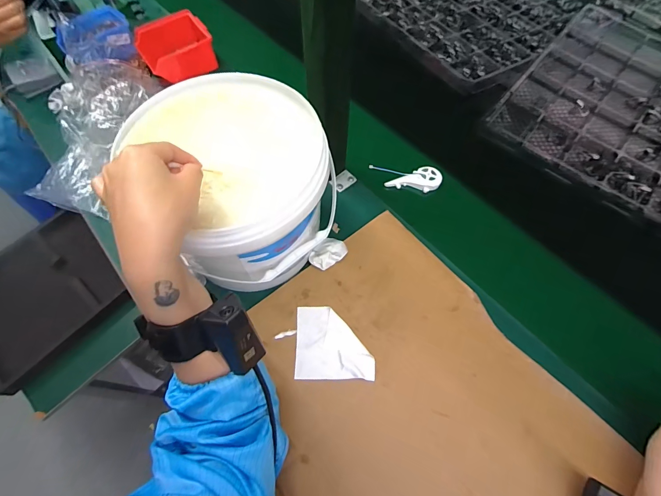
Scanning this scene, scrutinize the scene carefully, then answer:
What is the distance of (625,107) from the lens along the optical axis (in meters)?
0.64

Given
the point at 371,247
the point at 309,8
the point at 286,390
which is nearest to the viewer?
the point at 309,8

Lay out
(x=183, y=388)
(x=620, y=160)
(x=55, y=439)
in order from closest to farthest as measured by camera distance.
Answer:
(x=183, y=388) → (x=620, y=160) → (x=55, y=439)

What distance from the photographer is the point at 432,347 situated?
431 mm

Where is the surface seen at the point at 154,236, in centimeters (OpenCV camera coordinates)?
(-13.0, -0.8, 24.2)

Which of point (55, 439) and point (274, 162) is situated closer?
point (274, 162)

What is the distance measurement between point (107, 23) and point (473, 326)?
3.052 feet

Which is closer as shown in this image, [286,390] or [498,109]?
[286,390]

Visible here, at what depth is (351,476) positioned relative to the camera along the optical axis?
0.38 meters

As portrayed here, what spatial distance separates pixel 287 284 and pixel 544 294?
395mm

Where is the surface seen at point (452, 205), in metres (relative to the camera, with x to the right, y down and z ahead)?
(0.229, -0.078, 0.624)

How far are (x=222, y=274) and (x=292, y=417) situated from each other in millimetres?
222

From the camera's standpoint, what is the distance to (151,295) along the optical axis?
0.801ft

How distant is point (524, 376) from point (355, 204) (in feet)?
1.09

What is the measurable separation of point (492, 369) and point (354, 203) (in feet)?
1.01

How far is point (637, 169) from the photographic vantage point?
0.57 m

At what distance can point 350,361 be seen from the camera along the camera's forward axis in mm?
424

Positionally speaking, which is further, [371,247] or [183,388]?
[371,247]

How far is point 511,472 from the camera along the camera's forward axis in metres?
0.37

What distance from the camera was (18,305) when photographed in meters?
0.72

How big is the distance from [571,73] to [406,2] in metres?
0.41

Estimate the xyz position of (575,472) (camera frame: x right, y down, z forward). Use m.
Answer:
(0.274, 0.252, 0.368)

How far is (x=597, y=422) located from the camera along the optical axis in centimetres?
38.8
